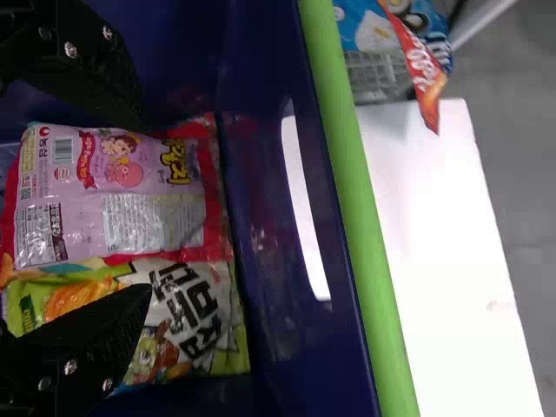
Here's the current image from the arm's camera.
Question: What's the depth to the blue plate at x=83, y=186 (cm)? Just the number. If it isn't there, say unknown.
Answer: unknown

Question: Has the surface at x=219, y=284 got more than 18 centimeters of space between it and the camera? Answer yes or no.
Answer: yes

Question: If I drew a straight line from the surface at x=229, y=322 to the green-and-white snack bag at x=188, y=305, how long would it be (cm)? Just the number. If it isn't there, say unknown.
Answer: 5.0

